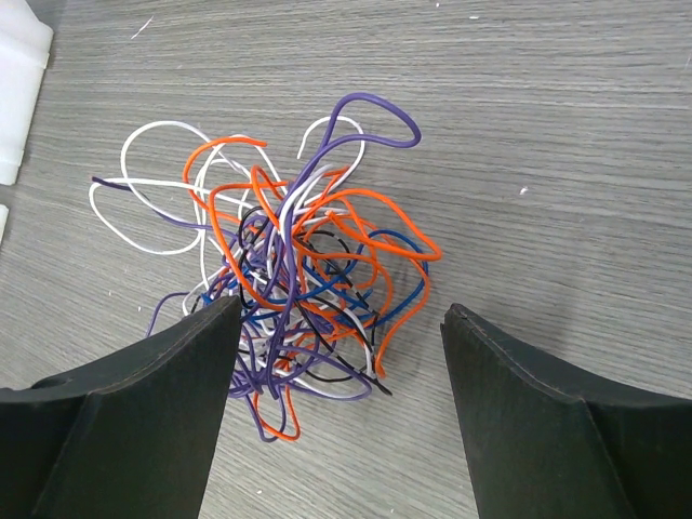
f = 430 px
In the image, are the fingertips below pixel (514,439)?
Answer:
no
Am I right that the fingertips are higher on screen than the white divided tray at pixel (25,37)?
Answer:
no
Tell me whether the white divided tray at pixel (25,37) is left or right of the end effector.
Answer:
left
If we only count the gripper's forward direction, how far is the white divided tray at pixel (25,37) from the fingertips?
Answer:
290 millimeters
